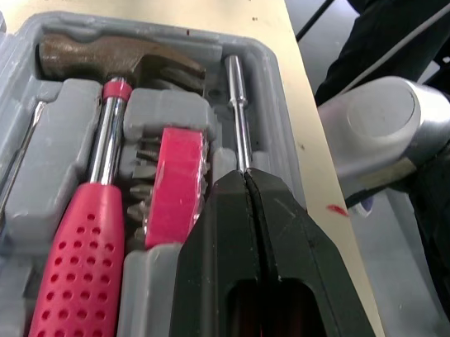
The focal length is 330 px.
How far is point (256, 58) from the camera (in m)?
0.158
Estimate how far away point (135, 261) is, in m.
0.094
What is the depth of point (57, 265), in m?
0.090
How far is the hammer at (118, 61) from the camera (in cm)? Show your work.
Physical size ≈ 7.2 cm
Edge pixels: (37, 53), (204, 70)
Size in the image = √((204 − 37)² + (70 − 53)²) = 168 px
Depth = focal length × physical size / size in the image = 330 × 7.2 / 168 = 14.1 cm
